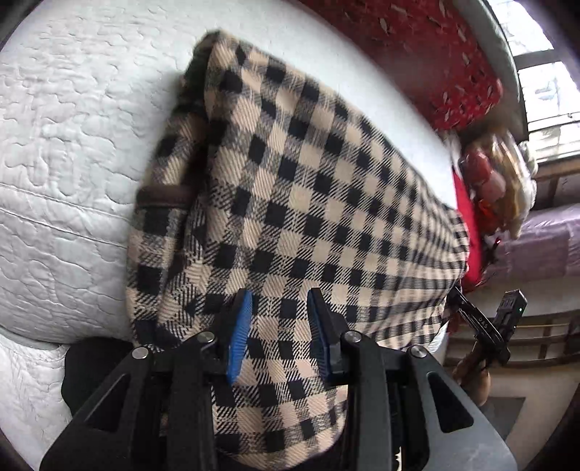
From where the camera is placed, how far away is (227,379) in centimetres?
6.1

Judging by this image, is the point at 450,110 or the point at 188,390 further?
the point at 450,110

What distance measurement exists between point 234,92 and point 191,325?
13.3 cm

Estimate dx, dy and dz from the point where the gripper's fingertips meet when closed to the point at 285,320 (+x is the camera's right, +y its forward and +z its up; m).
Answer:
(0.003, 0.013, -0.020)

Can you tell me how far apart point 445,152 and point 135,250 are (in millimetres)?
873

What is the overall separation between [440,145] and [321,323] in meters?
0.77

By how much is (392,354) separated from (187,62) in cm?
24.2

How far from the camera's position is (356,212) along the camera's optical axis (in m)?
0.17

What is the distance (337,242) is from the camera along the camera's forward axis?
16.3cm

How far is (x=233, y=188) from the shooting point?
0.12 meters

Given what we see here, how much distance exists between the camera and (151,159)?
0.410 ft

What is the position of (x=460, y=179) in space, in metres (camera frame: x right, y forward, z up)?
(0.720, 0.667, 0.240)

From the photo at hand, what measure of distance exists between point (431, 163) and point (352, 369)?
1.826ft

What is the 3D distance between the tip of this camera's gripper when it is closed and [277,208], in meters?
0.05

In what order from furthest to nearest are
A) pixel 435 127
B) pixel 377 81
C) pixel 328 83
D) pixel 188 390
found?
pixel 435 127, pixel 377 81, pixel 328 83, pixel 188 390

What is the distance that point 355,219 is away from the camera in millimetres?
169

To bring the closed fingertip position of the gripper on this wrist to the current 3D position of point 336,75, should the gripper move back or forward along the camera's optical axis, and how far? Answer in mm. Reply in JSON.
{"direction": "forward", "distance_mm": 123}

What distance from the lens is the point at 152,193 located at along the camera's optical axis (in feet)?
0.35

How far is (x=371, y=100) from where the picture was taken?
301 mm

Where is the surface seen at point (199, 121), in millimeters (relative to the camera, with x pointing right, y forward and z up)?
(-53, 122, 75)

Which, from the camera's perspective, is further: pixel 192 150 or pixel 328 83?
pixel 328 83

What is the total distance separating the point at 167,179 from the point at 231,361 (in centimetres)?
10.1

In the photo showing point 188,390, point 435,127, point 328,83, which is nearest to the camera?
point 188,390

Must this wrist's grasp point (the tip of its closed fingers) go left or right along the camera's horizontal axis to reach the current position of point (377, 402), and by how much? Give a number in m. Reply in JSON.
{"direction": "right", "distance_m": 0.026}

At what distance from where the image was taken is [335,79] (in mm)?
248

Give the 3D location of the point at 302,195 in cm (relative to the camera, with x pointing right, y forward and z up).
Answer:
(1.3, 14.5, 2.9)
